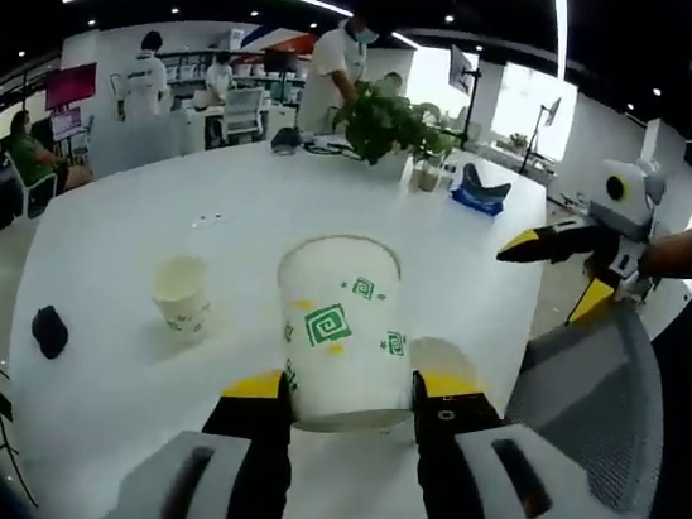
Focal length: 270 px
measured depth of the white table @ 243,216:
52.6 centimetres
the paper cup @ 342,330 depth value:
10.2 centimetres
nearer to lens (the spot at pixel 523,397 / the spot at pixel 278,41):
the spot at pixel 523,397
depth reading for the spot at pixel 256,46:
405.4 centimetres
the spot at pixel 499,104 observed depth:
409.8 centimetres
